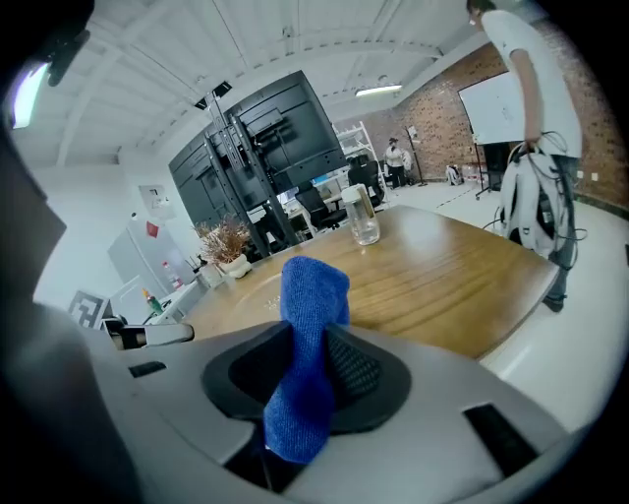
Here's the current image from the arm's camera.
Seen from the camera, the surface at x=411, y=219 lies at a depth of 0.425 metres.
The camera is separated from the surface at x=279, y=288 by 0.382 metres.
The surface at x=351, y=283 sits 0.297 metres from the camera.
